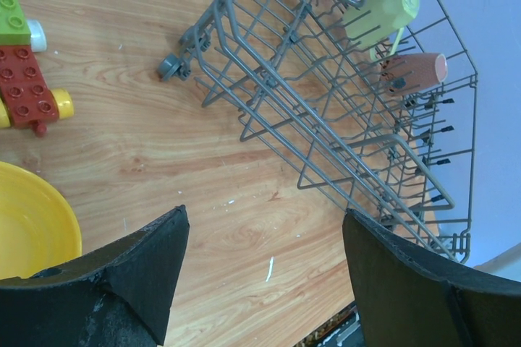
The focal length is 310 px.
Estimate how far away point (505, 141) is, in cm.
70.7
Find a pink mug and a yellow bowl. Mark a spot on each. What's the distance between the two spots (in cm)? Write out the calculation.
Pink mug: pixel (414, 71), depth ≈ 58.5 cm
Yellow bowl: pixel (18, 235), depth ≈ 21.6 cm
Offset across the image ≈ 50.9 cm
Depth offset = 58.5 − 21.6 = 36.9 cm
Total distance = √(offset across the image² + depth offset²) = √(50.9² + 36.9²) = 62.9 cm
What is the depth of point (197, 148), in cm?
38.3
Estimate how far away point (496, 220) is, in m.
0.744
